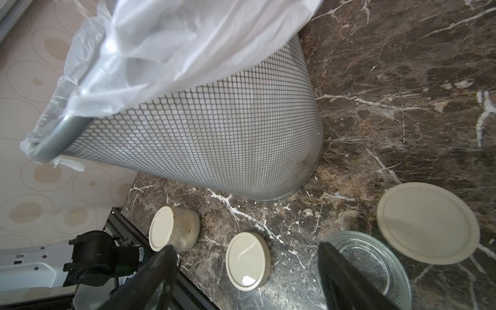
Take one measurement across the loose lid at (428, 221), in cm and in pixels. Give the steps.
True size ≈ 7.8 cm
Edge pixels: (413, 259), (443, 188)
Size in pixels = √((443 - 413)² + (259 - 188)²) = 77 px
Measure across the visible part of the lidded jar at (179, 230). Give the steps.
True size ≈ 10.3 cm
Edge pixels: (149, 227), (199, 233)
Size in pixels = √((199 - 149)² + (233 - 227)²) = 50 px
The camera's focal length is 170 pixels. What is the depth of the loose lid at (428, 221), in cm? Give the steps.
Depth = focal length × true size / size in pixels = 170 × 7.8 / 77 = 17.2 cm
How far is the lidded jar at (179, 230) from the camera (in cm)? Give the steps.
Depth = focal length × true size / size in pixels = 170 × 10.3 / 50 = 35.0 cm
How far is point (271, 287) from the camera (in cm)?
26.5
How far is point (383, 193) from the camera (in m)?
0.230
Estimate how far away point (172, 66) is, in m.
0.070
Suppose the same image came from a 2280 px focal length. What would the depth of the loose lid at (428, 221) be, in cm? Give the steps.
Depth = focal length × true size / size in pixels = 2280 × 7.8 / 77 = 231.0 cm
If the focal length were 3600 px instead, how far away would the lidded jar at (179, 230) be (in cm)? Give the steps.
Depth = focal length × true size / size in pixels = 3600 × 10.3 / 50 = 741.6 cm
